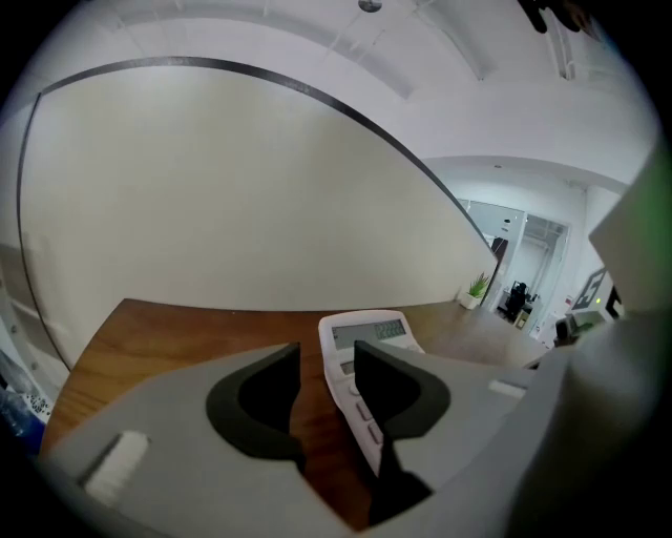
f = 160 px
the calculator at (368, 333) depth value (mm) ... 147
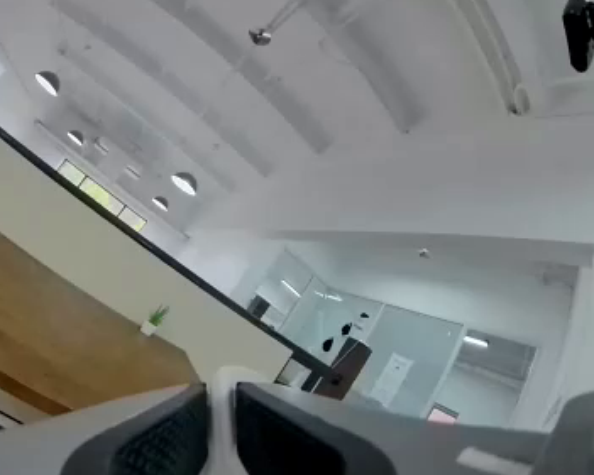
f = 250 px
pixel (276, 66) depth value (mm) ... 3104
